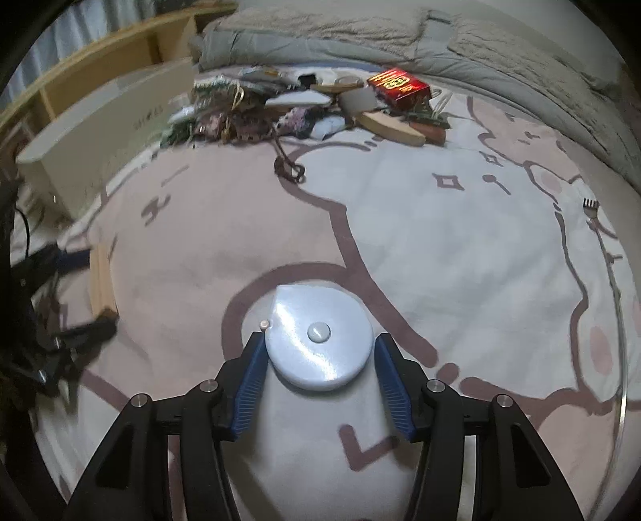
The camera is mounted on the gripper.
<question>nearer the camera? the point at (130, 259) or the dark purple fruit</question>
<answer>I can't find the dark purple fruit in this picture.</answer>
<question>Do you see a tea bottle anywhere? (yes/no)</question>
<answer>No</answer>
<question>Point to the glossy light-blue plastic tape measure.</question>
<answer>(319, 341)</answer>
